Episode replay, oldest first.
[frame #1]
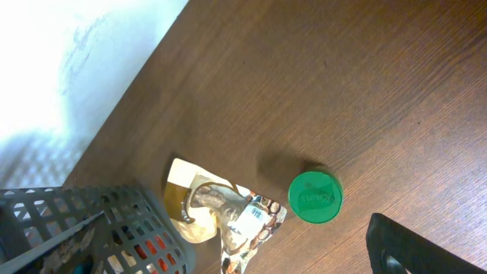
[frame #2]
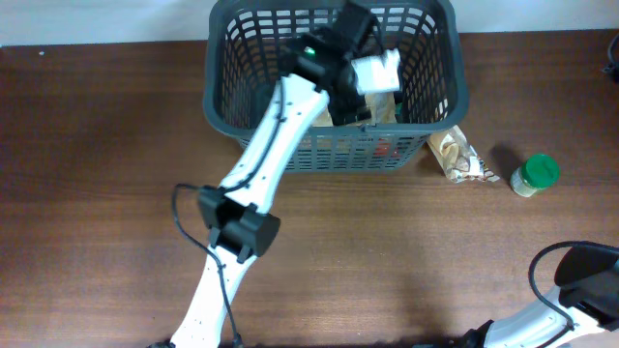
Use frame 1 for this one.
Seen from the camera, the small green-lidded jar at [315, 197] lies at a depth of 30.6 cm.
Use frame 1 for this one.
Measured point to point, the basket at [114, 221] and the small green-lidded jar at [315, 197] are 30.0 cm apart.
